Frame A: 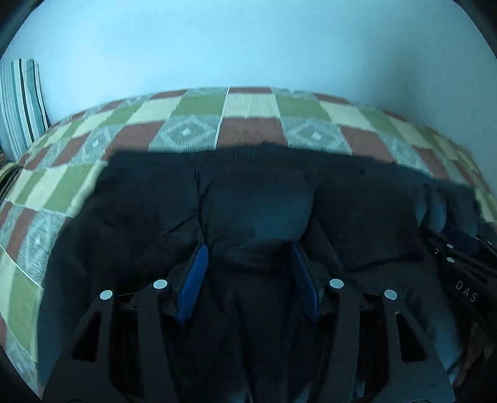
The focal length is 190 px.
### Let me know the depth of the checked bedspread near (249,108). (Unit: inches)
Approximately 12.2 inches

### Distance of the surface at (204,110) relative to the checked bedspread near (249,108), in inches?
Approximately 3.0 inches

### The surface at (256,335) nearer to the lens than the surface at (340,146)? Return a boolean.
True

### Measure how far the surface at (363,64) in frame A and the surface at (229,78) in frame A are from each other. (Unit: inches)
Approximately 13.8 inches

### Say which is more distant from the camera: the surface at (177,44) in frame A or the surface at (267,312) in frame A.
The surface at (177,44) in frame A

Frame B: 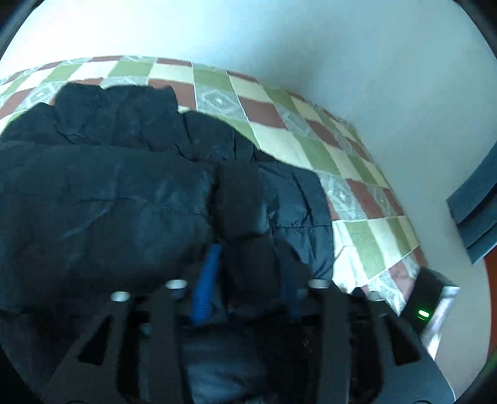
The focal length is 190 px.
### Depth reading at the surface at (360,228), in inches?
Approximately 11.4 inches

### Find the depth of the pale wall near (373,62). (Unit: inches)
Approximately 20.0 inches

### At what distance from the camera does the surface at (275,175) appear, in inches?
Approximately 8.2 inches

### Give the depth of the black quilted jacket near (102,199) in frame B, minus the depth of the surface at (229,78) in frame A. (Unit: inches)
-11.1 inches

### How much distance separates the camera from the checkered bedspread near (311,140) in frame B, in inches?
Approximately 15.8 inches

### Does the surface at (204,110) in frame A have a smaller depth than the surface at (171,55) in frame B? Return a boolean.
True

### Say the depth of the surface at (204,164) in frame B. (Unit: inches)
Approximately 7.4 inches

